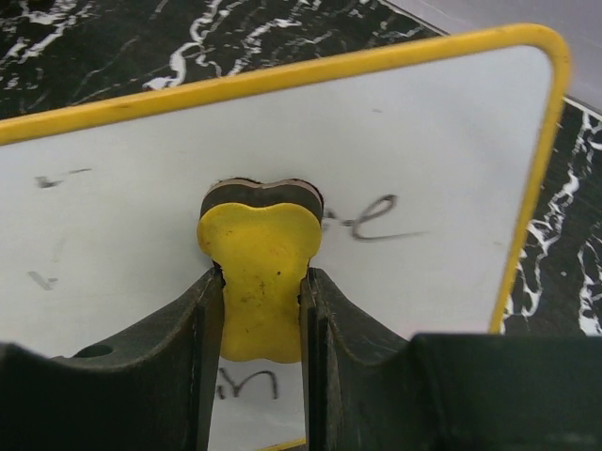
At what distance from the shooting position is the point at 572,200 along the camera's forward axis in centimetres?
32.8

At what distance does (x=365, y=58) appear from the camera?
0.121 m

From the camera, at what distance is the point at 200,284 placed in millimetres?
121

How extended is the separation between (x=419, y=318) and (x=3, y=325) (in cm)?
16.3

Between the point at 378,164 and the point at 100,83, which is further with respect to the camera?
the point at 100,83

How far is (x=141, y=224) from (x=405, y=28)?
34.0 cm

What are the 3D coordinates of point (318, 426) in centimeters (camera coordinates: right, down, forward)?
(0.4, 4.5, 9.2)

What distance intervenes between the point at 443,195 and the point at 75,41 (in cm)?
36.3

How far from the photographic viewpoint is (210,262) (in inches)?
5.80

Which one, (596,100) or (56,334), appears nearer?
(56,334)

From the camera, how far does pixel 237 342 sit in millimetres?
145

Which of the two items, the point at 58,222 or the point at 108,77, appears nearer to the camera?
the point at 58,222

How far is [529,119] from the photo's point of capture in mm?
137

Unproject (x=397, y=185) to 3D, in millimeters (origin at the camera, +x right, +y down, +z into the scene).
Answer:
(33, -14, 143)

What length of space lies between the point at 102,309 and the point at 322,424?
101 mm

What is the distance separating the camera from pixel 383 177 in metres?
0.140

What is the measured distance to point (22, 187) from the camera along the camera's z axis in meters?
0.122
